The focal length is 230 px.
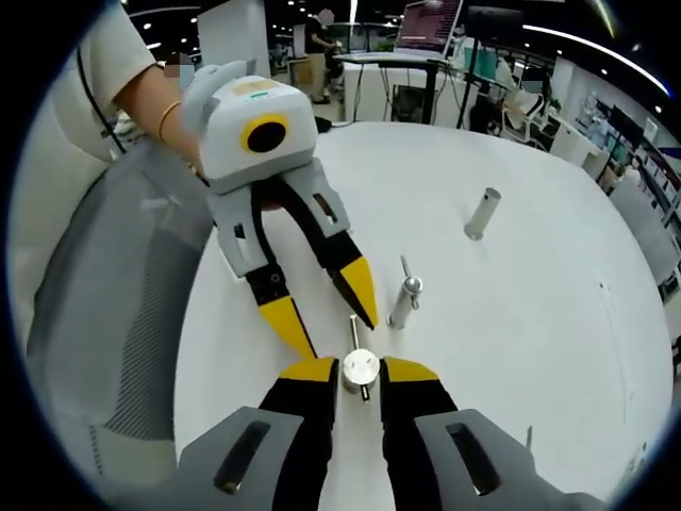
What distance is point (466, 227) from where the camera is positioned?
0.25 meters

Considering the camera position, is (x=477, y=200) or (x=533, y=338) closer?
(x=533, y=338)

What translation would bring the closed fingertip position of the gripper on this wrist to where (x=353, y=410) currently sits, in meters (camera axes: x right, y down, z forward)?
(-0.003, 0.052, 0.017)

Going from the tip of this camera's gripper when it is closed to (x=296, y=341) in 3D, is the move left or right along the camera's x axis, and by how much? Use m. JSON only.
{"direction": "left", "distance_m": 0.037}

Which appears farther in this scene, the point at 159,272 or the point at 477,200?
the point at 477,200

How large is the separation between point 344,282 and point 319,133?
395mm

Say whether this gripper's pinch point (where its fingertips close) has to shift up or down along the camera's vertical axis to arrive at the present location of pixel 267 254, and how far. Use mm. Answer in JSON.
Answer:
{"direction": "up", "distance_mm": 65}

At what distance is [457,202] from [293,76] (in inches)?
208.02

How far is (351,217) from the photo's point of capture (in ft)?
0.86

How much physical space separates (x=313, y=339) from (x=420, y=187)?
0.806ft

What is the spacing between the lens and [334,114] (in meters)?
2.52

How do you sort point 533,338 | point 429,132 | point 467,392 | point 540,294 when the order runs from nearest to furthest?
1. point 467,392
2. point 533,338
3. point 540,294
4. point 429,132

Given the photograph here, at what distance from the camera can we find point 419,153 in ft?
1.20

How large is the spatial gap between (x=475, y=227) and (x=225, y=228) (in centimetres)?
24.8

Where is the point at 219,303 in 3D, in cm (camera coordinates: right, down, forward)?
(-13.1, 4.4, 19.3)

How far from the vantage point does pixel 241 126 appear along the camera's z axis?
8.8 cm

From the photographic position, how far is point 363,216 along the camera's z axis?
10.33 inches

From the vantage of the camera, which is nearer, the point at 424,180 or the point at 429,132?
the point at 424,180

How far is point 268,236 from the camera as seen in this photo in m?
0.24

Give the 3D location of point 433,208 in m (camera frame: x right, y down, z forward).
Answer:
(0.106, -0.067, 0.274)

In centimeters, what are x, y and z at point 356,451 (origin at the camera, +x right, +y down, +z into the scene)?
(0.4, 14.2, 12.2)

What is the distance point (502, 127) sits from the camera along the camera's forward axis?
1508 millimetres

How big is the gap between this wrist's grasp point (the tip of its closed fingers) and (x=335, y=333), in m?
0.06

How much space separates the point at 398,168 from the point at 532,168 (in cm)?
38.1

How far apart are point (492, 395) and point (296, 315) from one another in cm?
17.5

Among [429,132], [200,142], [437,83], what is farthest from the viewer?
[437,83]

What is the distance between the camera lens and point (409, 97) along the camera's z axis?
1.78 metres
